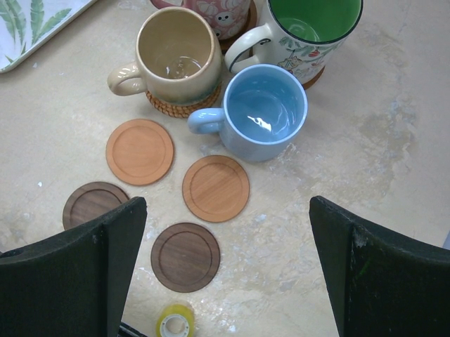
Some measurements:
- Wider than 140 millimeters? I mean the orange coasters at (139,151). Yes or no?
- no
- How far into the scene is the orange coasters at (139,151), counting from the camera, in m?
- 0.370 meters
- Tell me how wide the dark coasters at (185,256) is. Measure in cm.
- 9.0 centimeters
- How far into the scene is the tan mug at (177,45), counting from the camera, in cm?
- 35.0 centimeters
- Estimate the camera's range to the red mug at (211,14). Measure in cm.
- 32.4 centimeters
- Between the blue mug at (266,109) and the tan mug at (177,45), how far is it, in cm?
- 14.1 centimeters
